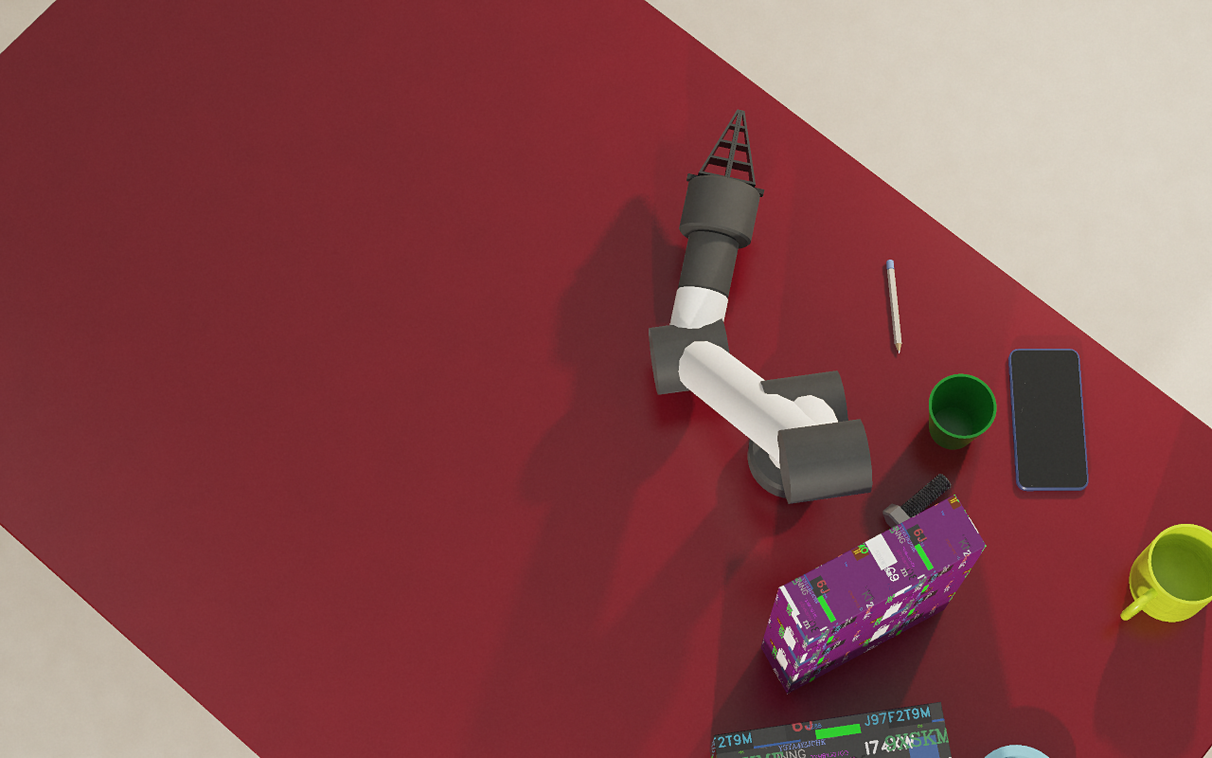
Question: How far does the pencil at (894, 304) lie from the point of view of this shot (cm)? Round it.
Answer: 240

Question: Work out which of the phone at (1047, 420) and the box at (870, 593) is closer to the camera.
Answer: box

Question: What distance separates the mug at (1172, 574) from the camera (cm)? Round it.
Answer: 231

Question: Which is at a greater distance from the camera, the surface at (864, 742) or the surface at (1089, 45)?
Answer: surface at (1089, 45)

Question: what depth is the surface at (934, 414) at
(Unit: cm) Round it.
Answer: 235

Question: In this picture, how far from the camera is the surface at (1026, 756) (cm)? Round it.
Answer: 223

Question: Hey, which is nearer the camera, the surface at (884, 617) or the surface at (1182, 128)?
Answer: surface at (884, 617)

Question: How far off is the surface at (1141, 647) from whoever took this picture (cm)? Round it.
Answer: 228

